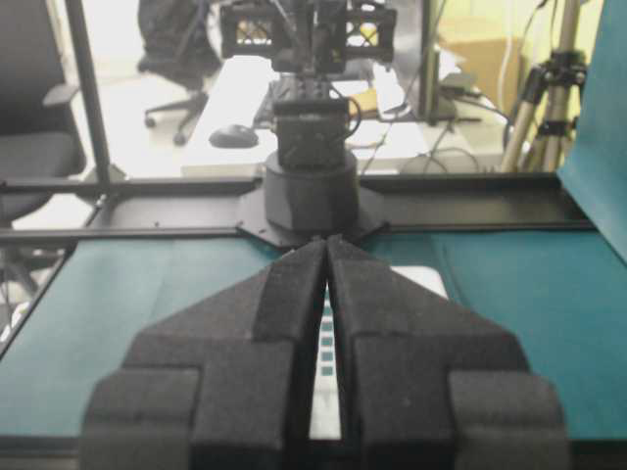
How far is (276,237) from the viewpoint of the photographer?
752 millimetres

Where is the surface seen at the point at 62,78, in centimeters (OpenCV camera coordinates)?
(-68.7, -46.2, 173.3)

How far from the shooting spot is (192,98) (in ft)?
9.160

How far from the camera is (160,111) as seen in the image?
2788mm

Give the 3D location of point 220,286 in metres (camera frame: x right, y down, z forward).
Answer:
(-0.099, 0.045, 0.696)

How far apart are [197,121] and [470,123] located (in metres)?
1.718

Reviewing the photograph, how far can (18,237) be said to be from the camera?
2.613 ft

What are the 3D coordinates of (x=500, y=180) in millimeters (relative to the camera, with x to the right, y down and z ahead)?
(271, -93, 901)

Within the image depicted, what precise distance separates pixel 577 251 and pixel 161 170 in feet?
5.925

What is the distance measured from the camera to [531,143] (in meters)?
1.060

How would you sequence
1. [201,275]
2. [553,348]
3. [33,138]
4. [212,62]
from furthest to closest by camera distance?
1. [212,62]
2. [33,138]
3. [201,275]
4. [553,348]

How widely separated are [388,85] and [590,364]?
101.0 centimetres

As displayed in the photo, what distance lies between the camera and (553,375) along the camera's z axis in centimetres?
56.7

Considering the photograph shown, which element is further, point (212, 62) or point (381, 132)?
point (212, 62)

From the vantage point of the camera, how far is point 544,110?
1038 millimetres

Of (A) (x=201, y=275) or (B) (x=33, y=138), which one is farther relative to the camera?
(B) (x=33, y=138)

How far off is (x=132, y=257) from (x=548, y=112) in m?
0.697

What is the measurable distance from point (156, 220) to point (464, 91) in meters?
0.844

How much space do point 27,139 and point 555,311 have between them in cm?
153.4

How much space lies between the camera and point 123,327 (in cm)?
63.7

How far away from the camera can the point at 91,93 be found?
85.7 cm

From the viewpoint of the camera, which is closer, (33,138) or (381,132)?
(381,132)

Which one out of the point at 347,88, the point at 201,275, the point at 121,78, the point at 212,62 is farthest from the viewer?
the point at 121,78
